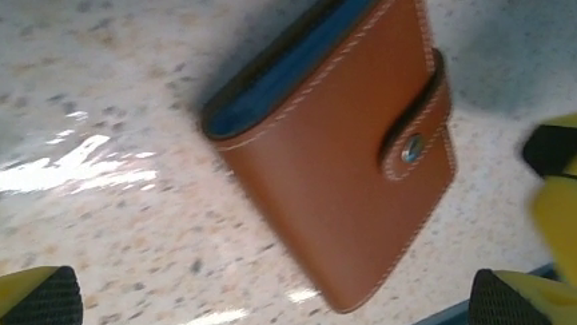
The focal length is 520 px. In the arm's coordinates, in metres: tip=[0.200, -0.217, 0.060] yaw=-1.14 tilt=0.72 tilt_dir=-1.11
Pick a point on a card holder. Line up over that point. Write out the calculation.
Card holder: at (327, 127)
Where the gripper would land: (137, 174)
Gap right in the image ≈ 0.045 m
Gap up in the image ≈ 0.006 m
Image right, in the arm's axes = (cos(yaw), sin(yaw)) = (cos(-1.14), sin(-1.14)) = (0.418, -0.909)
Image up, in the arm's axes = (-sin(yaw), cos(yaw)) = (0.909, 0.418)
Move = gap right * image right + gap up * image up = 0.045 * (0.418, -0.909) + 0.006 * (0.909, 0.418) = (0.024, -0.038) m
Goal = tip + move = (0.200, -0.217) + (0.024, -0.038) = (0.224, -0.255) m
Distance to move = sqrt(0.024^2 + (-0.038)^2) = 0.045 m
Already lined up (within 0.02 m)? 0.045 >= 0.02, so no
